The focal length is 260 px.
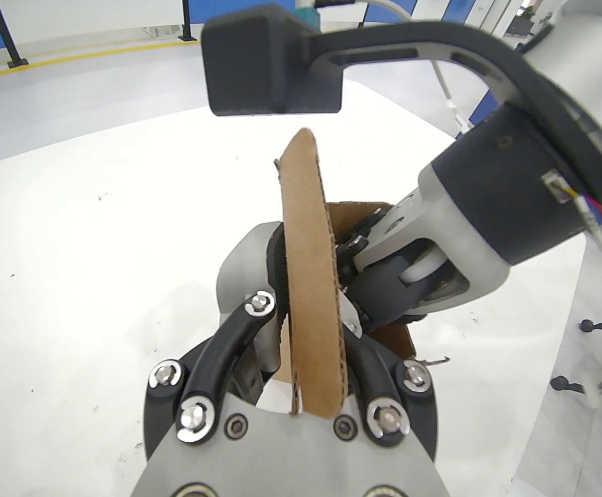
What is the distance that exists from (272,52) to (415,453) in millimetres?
115

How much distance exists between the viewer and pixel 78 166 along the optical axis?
29.8cm

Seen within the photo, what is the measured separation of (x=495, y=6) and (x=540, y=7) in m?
0.815

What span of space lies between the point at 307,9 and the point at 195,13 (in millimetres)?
3167

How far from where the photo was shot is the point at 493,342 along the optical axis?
10.45 inches

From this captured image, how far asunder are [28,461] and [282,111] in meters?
0.263

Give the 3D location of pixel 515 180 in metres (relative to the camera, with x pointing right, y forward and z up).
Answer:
(0.069, 0.081, 0.022)

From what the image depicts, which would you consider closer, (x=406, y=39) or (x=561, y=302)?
(x=406, y=39)

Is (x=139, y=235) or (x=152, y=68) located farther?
(x=152, y=68)

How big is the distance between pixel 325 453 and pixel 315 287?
41 mm

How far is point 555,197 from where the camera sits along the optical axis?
7.6 centimetres

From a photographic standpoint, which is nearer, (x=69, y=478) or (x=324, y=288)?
(x=324, y=288)

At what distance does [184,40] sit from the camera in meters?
2.256

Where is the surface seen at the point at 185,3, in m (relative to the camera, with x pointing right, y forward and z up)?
(-1.039, 2.138, 2.220)

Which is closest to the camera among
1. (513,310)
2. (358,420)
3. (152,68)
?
(358,420)

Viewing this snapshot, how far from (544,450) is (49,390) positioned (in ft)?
4.753

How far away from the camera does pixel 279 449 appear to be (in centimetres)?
5.7

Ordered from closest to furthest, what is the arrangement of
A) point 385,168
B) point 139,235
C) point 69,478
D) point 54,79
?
point 69,478
point 139,235
point 385,168
point 54,79

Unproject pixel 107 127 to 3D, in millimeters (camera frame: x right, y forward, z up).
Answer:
(-1095, 1358, 687)

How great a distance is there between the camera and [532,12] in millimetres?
4332

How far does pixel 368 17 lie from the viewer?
3.470 metres

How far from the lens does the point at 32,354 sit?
0.584 ft

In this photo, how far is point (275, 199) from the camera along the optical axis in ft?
1.088
